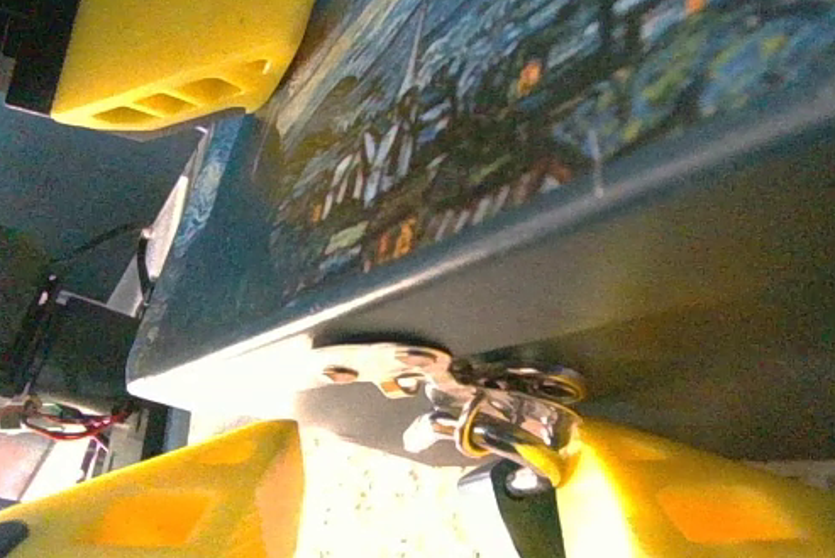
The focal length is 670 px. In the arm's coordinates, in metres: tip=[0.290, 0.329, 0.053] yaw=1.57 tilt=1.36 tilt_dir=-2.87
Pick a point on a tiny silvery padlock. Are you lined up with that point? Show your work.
Tiny silvery padlock: at (508, 411)
Where the gripper would land if lowered straight down: (427, 451)
Gap right in the picture ≈ 0.017 m
Gap up in the picture ≈ -0.001 m
Picture right, in the arm's axes = (cos(yaw), sin(yaw)) = (cos(1.57), sin(1.57)) = (0.001, 1.000)
Picture up, in the arm's axes = (-sin(yaw), cos(yaw)) = (-1.000, 0.001)
Move = gap right × picture right + gap up × picture up = 0.017 × (0.001, 1.000) + (-0.001) × (-1.000, 0.001) = (0.001, 0.017) m
Target = tip + move = (0.290, 0.329) + (0.001, 0.017) = (0.291, 0.346) m
Length of the move = √(0.001² + 0.017²) = 0.017 m
Lined up (within 0.02 m)? 0.017 < 0.02, so yes
